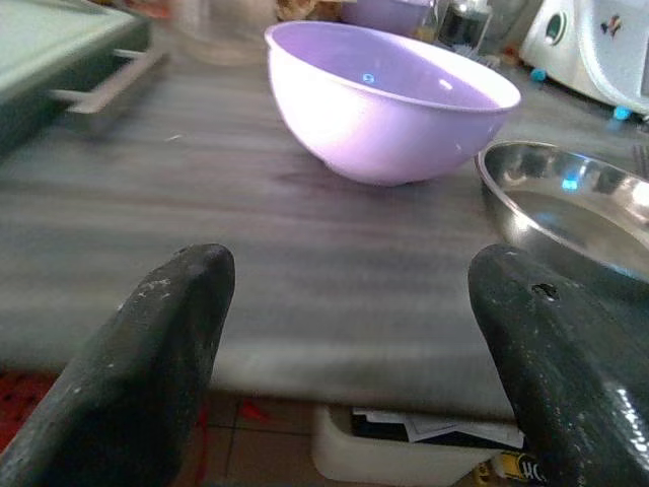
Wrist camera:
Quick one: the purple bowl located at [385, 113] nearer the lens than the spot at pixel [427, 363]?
no
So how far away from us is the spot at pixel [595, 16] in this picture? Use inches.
18.4in
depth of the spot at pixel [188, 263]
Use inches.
3.3in
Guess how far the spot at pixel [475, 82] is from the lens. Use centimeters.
25.4cm
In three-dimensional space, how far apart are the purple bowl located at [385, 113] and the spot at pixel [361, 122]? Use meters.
0.013m
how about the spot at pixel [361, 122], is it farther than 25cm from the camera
no
